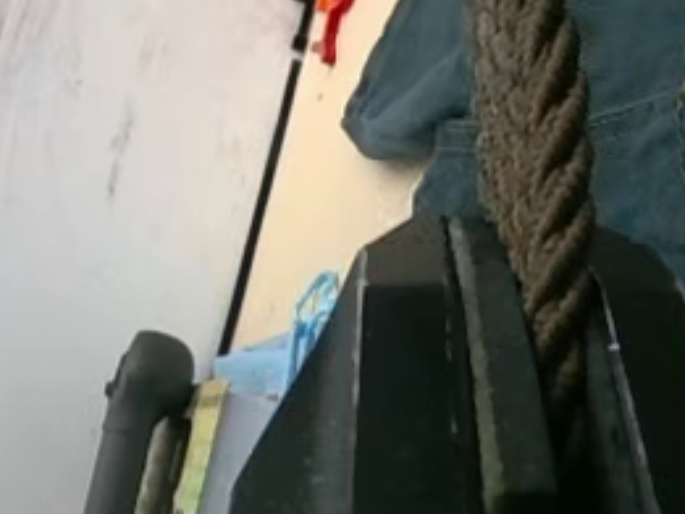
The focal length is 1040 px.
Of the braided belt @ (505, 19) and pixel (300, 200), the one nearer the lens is the braided belt @ (505, 19).
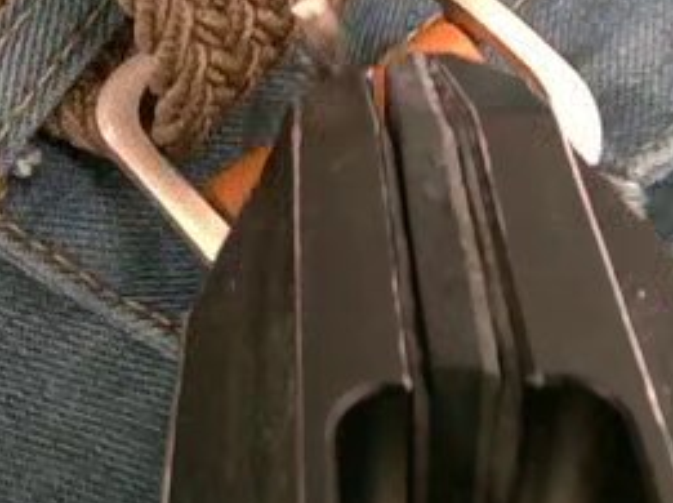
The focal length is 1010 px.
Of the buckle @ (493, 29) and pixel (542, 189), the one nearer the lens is pixel (542, 189).
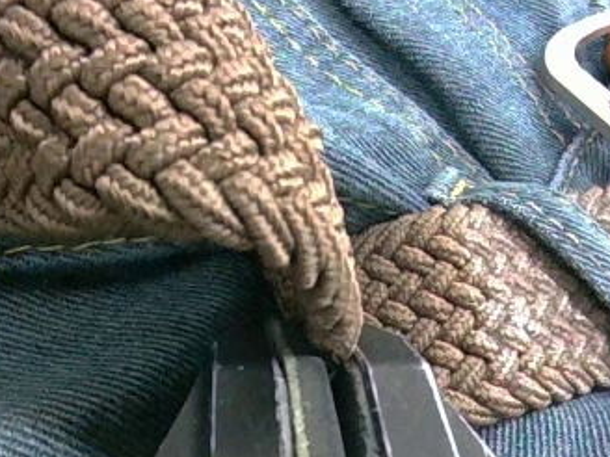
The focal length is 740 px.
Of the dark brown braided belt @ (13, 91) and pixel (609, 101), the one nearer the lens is the dark brown braided belt @ (13, 91).
